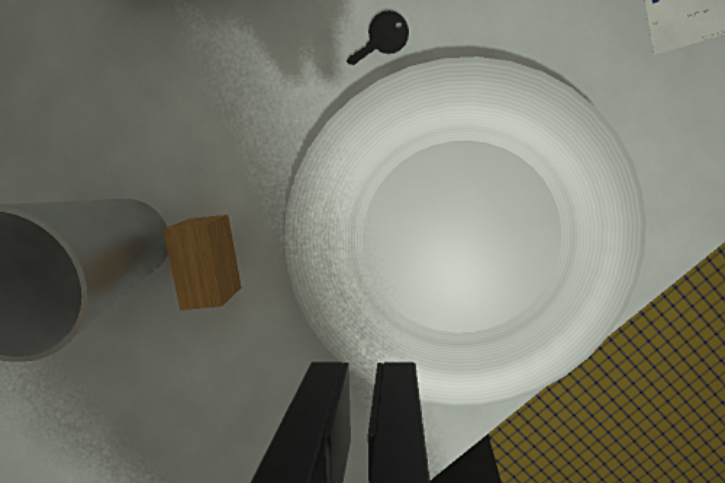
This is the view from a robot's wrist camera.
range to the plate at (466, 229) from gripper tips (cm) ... 20.6
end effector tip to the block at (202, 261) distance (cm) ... 21.0
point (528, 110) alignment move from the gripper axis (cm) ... right: 9.1 and up: 7.9
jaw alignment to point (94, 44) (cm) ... left: 20.1 and up: 12.4
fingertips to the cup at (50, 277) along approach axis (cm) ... 16.0
